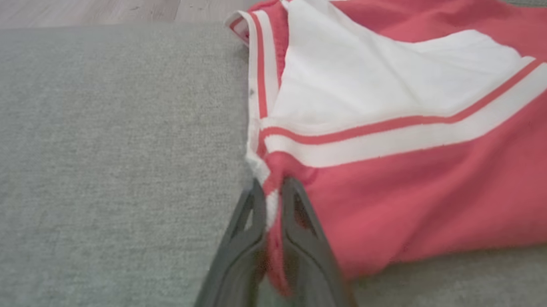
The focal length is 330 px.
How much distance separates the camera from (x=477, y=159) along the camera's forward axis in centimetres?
11.8

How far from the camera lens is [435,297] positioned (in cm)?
9.7

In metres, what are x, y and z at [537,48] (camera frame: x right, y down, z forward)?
(0.186, -0.074, 0.224)

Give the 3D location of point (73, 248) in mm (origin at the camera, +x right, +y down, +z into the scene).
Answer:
(-66, 31, 106)

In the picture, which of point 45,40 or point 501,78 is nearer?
point 501,78

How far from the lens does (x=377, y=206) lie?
0.110 metres

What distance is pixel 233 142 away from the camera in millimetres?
141

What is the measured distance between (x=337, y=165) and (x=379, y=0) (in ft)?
0.634

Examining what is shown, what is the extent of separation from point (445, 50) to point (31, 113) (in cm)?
22.5

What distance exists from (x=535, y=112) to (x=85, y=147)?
196 millimetres

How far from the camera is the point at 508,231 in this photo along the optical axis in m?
0.107

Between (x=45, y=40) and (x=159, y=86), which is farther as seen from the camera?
(x=45, y=40)

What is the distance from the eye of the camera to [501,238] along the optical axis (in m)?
0.107

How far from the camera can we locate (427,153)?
0.388 ft

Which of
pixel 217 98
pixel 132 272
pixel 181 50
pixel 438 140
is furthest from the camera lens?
pixel 181 50

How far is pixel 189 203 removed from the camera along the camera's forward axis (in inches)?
4.67

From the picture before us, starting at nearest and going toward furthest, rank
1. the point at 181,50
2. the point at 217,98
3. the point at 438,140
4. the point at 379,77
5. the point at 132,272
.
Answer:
the point at 132,272 < the point at 438,140 < the point at 379,77 < the point at 217,98 < the point at 181,50

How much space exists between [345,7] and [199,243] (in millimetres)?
203

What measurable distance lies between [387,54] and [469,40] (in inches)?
2.59

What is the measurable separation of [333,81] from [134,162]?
0.308 feet

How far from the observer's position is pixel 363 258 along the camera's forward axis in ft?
0.312

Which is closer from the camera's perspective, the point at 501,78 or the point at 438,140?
the point at 438,140

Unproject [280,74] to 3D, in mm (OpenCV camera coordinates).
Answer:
(3, -39, 161)
